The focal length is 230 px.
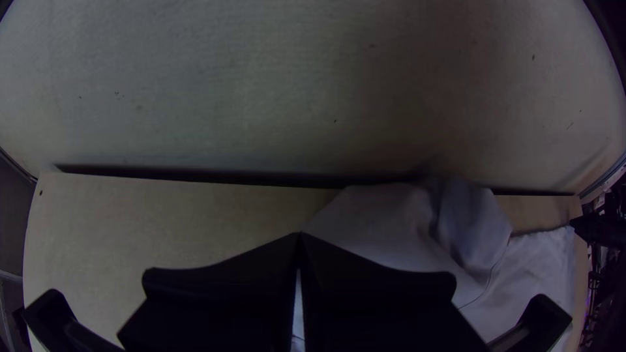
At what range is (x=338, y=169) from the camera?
0.184 meters

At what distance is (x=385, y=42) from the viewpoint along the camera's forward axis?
0.274 ft

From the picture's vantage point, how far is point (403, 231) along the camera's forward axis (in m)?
0.151

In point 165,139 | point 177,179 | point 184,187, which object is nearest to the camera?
point 165,139

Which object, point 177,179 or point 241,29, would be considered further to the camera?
point 177,179

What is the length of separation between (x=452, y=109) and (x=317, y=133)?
0.305ft

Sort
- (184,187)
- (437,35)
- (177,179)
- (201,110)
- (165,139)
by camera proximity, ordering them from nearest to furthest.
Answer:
(437,35), (201,110), (165,139), (184,187), (177,179)

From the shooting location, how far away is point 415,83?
0.337 ft

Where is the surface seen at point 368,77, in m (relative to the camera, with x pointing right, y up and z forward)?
(0.035, 0.052, 0.103)

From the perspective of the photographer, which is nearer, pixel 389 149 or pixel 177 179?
pixel 389 149

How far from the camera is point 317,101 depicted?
0.118 metres

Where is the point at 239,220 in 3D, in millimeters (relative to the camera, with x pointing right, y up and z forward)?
(-43, -31, 160)

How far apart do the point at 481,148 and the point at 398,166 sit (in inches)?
3.29

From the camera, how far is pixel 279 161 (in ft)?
0.568

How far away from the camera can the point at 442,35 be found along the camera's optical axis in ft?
0.241

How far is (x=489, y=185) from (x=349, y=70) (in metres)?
0.250

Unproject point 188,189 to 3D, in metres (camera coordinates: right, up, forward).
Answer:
(-0.090, -0.009, 0.168)

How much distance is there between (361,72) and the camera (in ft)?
0.328

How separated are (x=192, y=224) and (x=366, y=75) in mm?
153

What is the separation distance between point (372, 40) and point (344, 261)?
91 mm

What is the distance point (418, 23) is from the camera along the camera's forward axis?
0.234ft

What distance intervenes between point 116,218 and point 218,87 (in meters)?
0.148

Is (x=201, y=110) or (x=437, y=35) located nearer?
(x=437, y=35)
